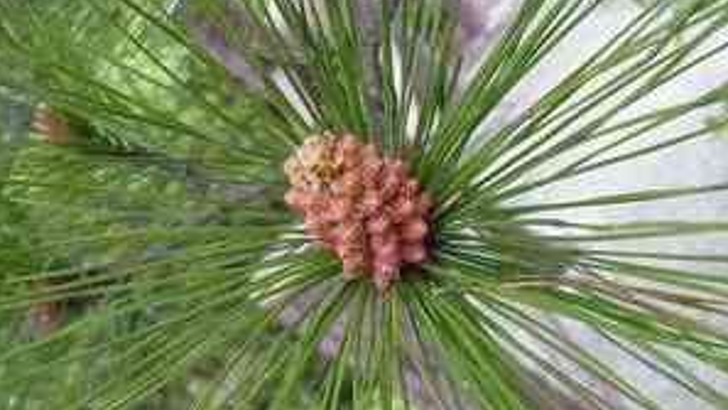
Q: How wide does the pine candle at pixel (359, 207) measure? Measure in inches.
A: 1.2 inches
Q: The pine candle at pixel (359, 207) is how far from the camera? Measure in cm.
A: 39.2 centimeters
